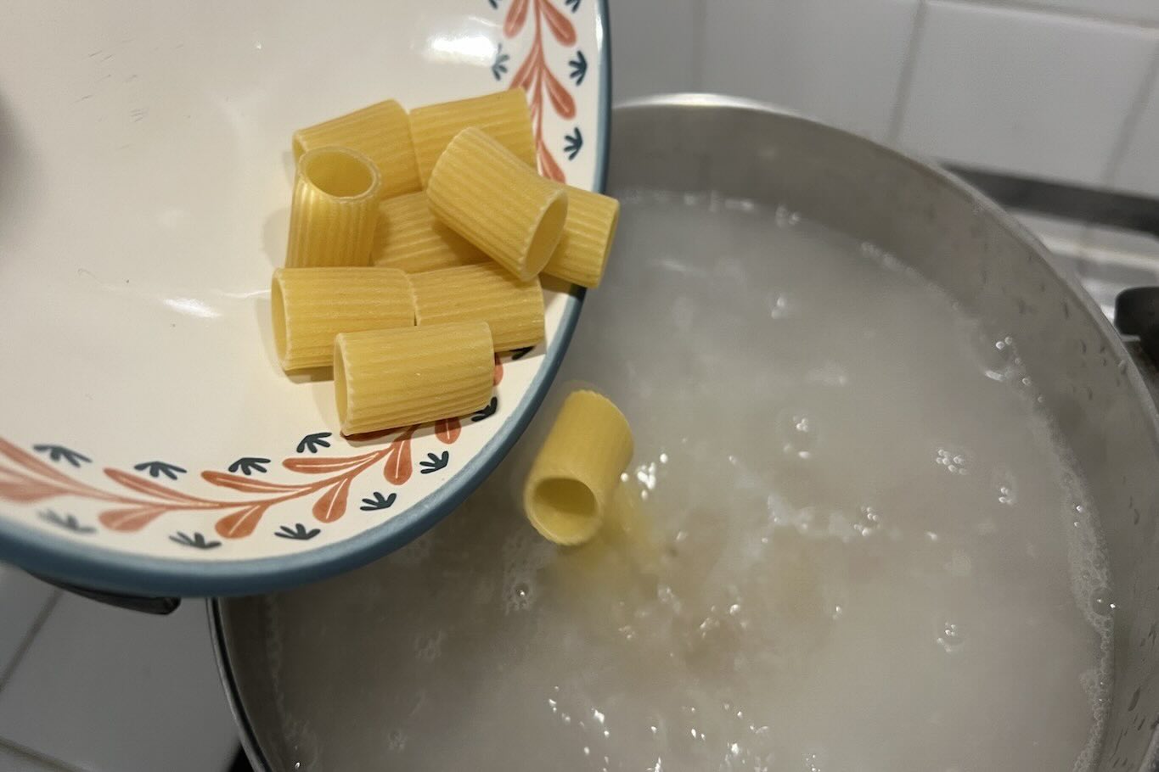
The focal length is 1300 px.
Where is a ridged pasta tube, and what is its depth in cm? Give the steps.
Pixel: (412, 375)
Endpoints: (335, 389), (494, 359)
Apparent size = √((494 − 335)² + (389 − 359)²) = 162 px
True size ≈ 2.7 cm
Depth = focal length × true size ÷ apparent size = 1300 × 2.7 ÷ 162 = 21.7 cm
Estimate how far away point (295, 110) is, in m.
0.252
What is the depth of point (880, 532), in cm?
27.0
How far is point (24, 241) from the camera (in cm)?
21.2
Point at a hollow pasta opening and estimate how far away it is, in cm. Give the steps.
Pixel: (546, 237)
Endpoints: (526, 279), (564, 196)
Apparent size = √((564 − 526)² + (279 − 196)²) = 91 px
True size ≈ 1.7 cm
Depth = focal length × true size ÷ apparent size = 1300 × 1.7 ÷ 91 = 24.3 cm
